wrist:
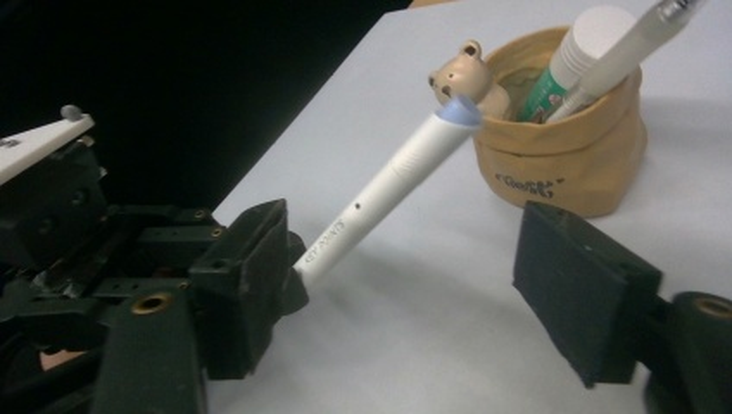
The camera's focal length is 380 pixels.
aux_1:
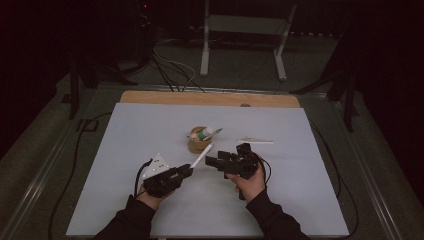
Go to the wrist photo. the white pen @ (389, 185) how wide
0.4 inches wide.

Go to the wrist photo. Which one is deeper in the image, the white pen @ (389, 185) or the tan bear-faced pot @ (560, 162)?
The tan bear-faced pot, I'd say.

